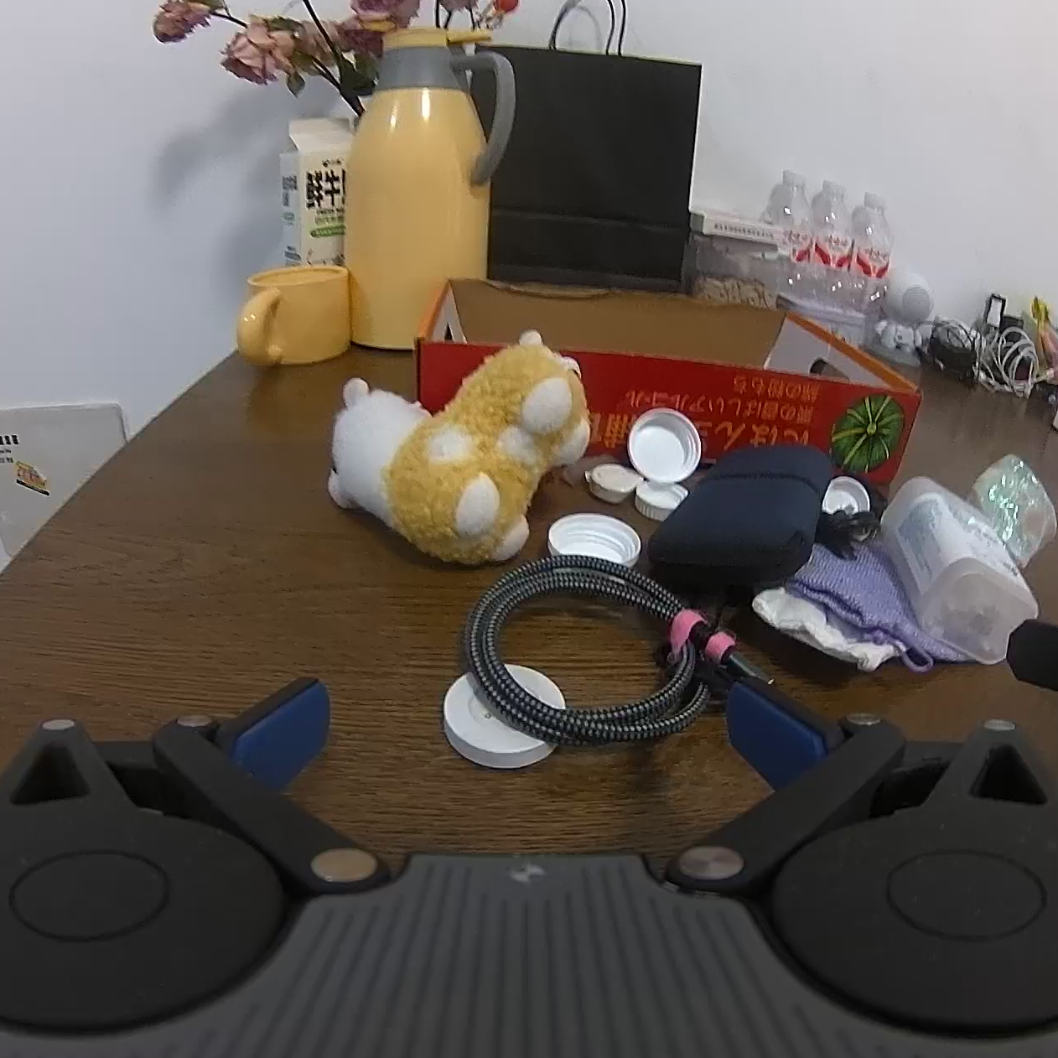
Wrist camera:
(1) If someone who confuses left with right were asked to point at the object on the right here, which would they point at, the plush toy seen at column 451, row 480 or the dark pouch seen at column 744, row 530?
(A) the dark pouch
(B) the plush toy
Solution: B
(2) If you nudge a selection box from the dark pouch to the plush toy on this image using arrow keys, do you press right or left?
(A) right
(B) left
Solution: B
